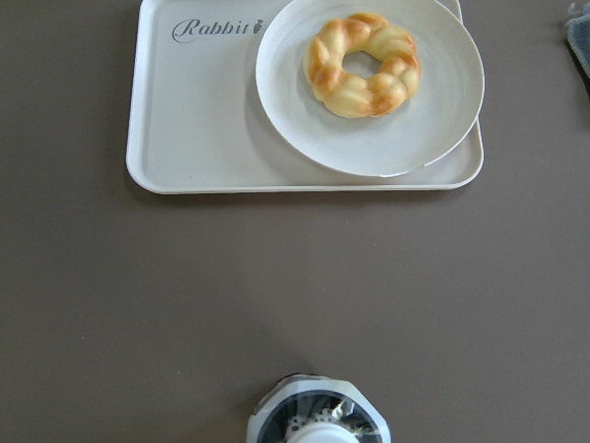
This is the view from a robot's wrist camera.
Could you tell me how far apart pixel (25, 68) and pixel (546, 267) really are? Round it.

Roughly 0.50 m in a straight line.

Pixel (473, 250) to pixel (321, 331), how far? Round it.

I get 0.14 m.

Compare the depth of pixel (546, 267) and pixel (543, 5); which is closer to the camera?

Pixel (546, 267) is the nearer one.

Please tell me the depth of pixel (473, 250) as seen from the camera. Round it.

0.40 m, roughly.

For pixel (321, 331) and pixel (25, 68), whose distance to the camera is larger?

Pixel (25, 68) is farther.

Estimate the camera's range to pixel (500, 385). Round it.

About 0.36 m from the camera.

